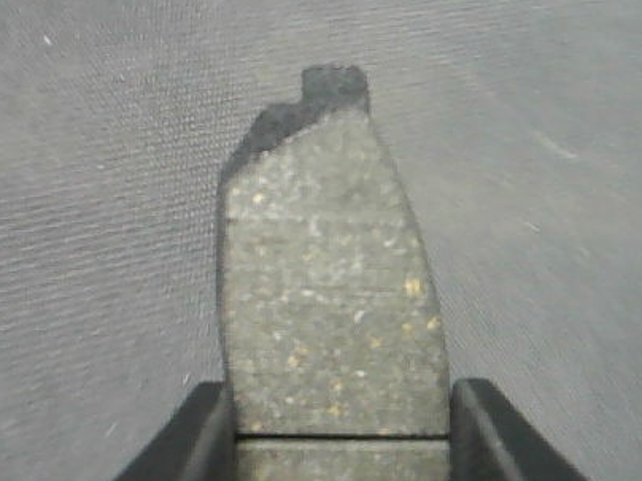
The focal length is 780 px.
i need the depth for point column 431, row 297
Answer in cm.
It's 11.8 centimeters away.
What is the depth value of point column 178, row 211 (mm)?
Its depth is about 231 millimeters.
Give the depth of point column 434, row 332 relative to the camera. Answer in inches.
Roughly 4.6 inches from the viewpoint.
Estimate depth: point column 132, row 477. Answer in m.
0.093 meters.
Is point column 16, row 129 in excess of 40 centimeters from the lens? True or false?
False.
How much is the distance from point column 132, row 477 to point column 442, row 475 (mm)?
The distance is about 48 millimeters.
